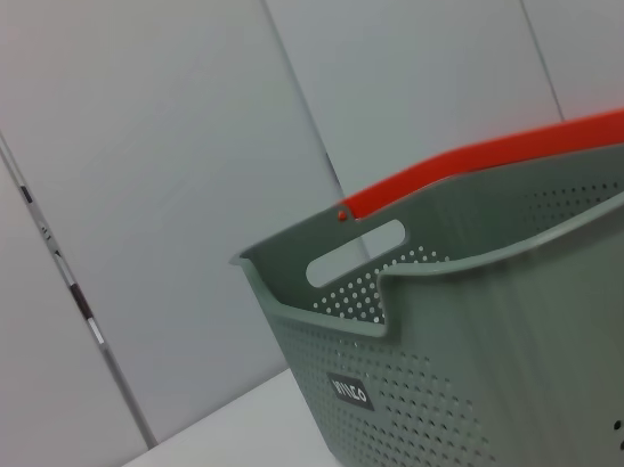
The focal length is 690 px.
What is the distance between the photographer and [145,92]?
32.16 inches

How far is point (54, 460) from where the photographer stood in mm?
767

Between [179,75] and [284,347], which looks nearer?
[284,347]

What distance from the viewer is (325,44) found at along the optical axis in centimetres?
81.1

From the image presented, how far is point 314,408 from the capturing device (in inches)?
21.61

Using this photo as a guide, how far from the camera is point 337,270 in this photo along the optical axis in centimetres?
91.2

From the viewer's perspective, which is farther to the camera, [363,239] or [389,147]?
[363,239]

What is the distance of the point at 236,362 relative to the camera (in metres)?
0.850

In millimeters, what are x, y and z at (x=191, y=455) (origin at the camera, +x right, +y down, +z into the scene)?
(-127, 233, 729)

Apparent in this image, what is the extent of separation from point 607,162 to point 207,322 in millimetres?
499

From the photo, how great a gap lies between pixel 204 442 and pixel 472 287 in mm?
533

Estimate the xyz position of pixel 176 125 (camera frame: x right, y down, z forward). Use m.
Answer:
(-0.163, -0.130, 0.830)

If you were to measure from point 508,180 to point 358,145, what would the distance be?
0.263 meters

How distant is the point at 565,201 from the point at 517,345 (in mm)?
304

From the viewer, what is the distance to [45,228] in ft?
2.529

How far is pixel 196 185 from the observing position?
83.9cm

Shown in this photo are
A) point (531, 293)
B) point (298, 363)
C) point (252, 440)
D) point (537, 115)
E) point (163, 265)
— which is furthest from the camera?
point (163, 265)

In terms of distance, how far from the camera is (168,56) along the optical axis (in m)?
0.828

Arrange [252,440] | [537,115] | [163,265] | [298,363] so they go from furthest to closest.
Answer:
[163,265] > [252,440] > [537,115] > [298,363]

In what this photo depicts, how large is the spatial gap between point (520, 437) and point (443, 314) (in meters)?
0.064

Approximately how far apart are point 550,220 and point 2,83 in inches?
23.03

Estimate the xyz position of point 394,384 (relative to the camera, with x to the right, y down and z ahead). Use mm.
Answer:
(46, 84, 385)

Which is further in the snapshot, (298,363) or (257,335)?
(257,335)
